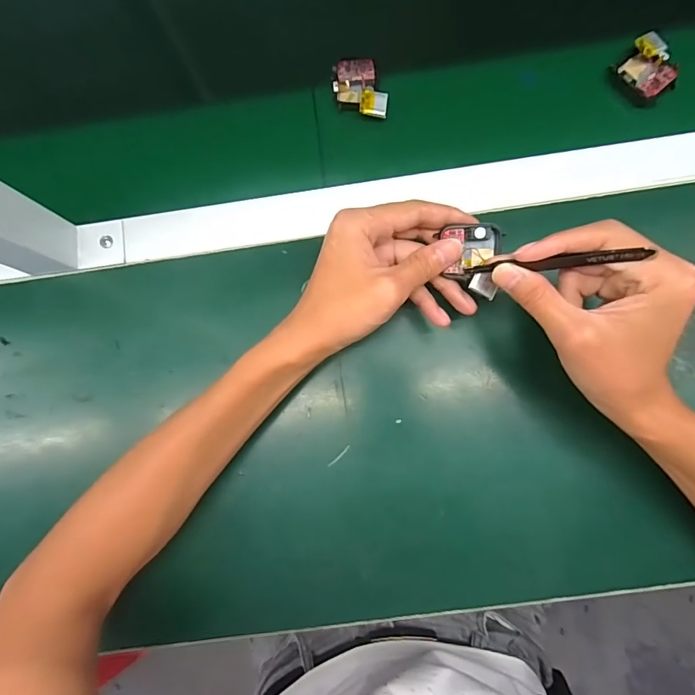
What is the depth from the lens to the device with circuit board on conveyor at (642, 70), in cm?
34.8
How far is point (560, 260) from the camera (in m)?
0.256
